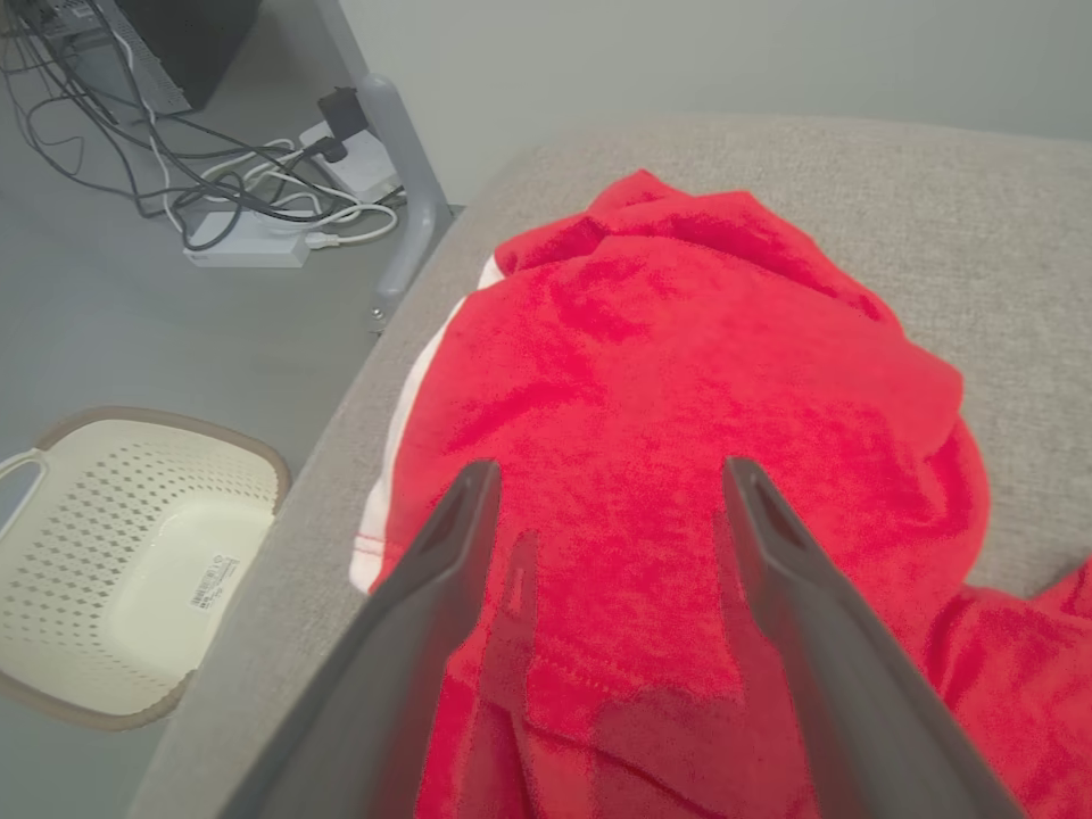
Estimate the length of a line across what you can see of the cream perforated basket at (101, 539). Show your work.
Real size ≈ 26.0 cm
Edges: (25, 689), (164, 416)
Size in the image = √((164 - 25)² + (689 - 416)²) = 306 px
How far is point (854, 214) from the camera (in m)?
0.229
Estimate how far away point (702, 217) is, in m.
0.167
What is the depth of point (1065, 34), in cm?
40.4
